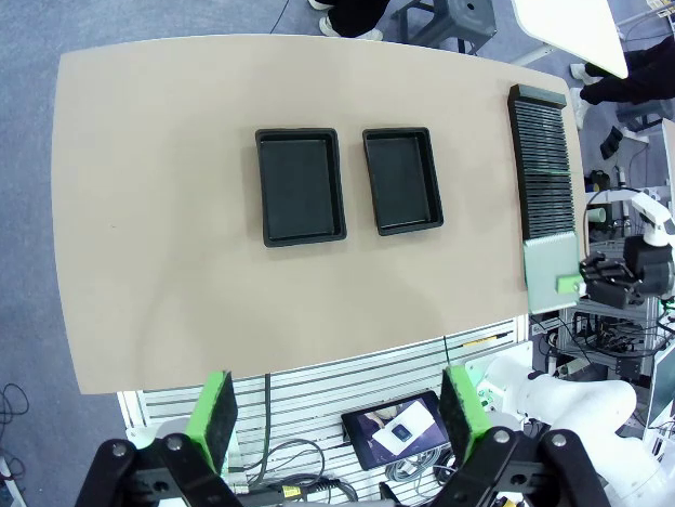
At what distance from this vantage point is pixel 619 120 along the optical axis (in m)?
2.337

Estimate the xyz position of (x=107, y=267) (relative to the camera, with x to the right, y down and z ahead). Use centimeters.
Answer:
(-37.0, 2.1, 55.1)

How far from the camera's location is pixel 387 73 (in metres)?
0.698

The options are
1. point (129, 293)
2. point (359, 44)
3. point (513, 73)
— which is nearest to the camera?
point (129, 293)

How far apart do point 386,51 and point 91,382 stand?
0.818 m

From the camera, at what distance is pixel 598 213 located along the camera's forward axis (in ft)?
6.868

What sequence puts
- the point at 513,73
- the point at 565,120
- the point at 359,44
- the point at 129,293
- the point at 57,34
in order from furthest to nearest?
1. the point at 57,34
2. the point at 565,120
3. the point at 513,73
4. the point at 359,44
5. the point at 129,293

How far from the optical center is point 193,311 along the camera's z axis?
1.971 feet

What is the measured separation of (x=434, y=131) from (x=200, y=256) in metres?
0.499

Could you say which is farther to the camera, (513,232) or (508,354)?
(508,354)

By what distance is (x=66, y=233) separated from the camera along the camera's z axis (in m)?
0.525

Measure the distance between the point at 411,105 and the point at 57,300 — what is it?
140.1 cm

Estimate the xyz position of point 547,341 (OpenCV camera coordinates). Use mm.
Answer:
(1190, 496, 1943)

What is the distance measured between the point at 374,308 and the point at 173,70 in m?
0.552

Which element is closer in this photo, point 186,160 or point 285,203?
point 186,160

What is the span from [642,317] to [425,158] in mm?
1488

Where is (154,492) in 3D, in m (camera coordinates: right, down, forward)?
(-0.056, 0.073, 0.094)

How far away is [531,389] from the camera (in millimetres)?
806

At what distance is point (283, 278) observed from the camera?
64.8 centimetres

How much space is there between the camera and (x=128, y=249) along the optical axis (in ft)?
1.844

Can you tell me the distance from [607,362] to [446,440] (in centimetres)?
140.3

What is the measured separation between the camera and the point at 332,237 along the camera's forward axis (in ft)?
2.110

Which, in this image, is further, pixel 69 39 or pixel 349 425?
pixel 69 39
